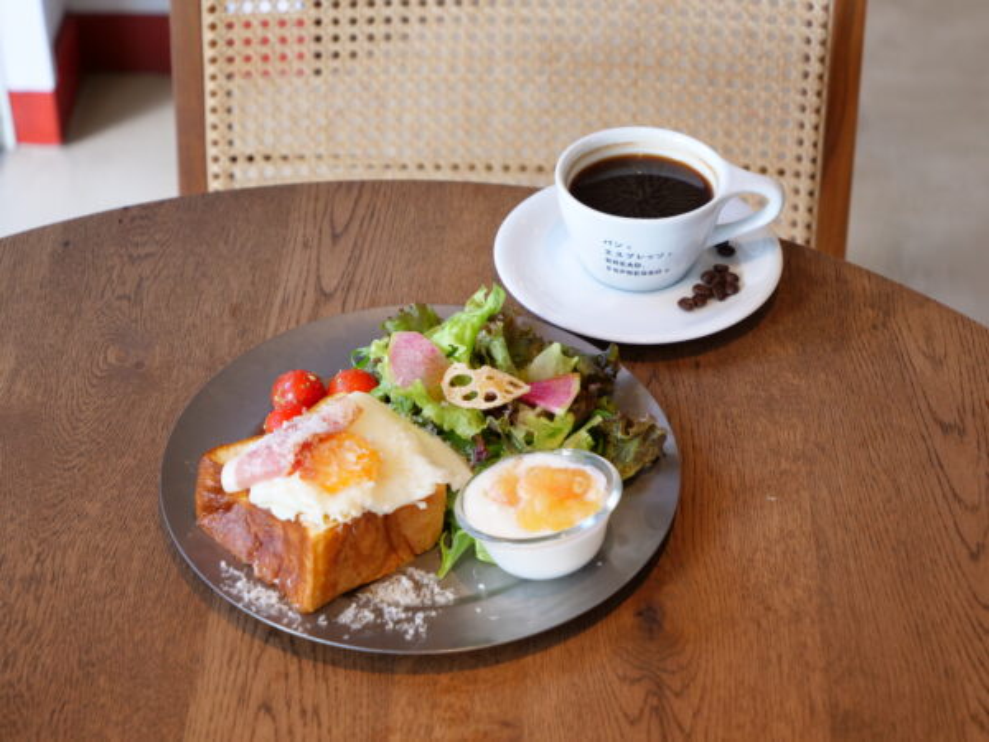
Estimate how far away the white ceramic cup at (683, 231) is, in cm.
116.0
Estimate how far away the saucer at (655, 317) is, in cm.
117.9
